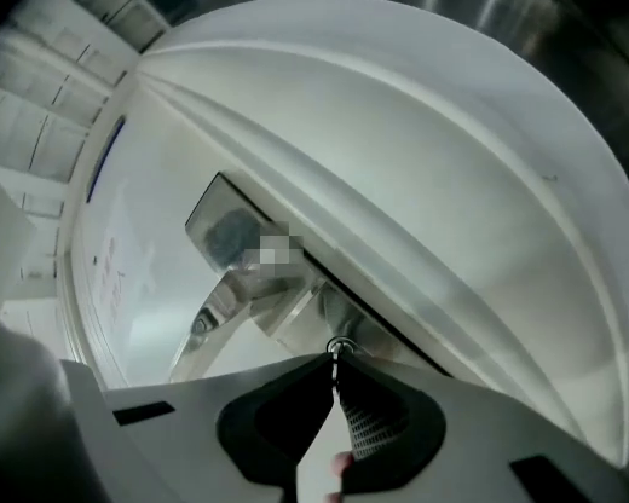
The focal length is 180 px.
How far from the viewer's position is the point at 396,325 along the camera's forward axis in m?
0.114

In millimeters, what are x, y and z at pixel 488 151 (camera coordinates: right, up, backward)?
(89, 55, -65)

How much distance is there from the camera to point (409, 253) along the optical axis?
0.089 meters

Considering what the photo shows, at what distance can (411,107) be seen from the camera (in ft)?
0.257

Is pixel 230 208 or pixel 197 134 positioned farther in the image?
pixel 197 134

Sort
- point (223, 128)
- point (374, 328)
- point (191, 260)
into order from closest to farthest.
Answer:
point (374, 328)
point (223, 128)
point (191, 260)

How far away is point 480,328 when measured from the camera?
0.073m

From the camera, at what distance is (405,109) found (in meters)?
0.080

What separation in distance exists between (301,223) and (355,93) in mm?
95

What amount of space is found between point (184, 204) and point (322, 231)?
6.97 inches

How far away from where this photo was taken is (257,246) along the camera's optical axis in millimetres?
146

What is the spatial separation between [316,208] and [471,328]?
11.5cm

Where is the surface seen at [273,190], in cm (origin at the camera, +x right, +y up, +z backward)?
(-2.7, 4.0, -11.9)

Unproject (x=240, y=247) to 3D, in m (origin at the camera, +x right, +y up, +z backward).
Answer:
(-0.064, 0.004, -0.153)

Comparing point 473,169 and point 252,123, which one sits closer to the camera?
point 473,169

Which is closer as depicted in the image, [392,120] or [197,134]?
[392,120]

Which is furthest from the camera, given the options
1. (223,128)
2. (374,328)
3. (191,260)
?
(191,260)

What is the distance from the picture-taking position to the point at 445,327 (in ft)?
0.267

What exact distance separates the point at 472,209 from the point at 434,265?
3.6cm

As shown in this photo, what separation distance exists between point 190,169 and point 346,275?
0.212m

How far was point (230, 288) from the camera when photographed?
8.7 cm

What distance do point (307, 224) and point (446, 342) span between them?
123 mm

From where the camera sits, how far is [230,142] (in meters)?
0.134
